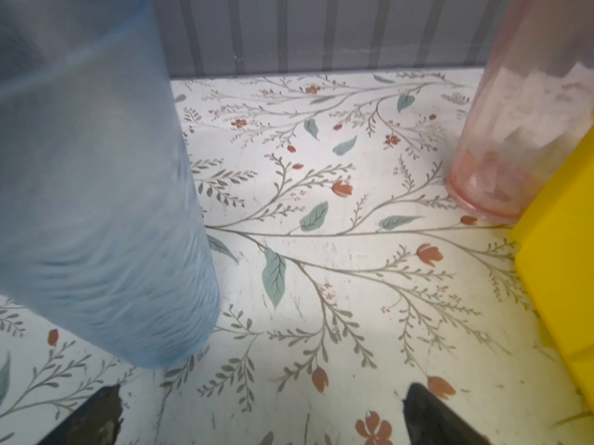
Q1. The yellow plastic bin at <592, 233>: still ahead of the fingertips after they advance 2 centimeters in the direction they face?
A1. Yes.

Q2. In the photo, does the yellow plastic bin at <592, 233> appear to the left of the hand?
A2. No.

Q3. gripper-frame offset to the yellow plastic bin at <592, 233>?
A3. Right: 14.7 centimeters; up: 3.2 centimeters; forward: 5.0 centimeters.

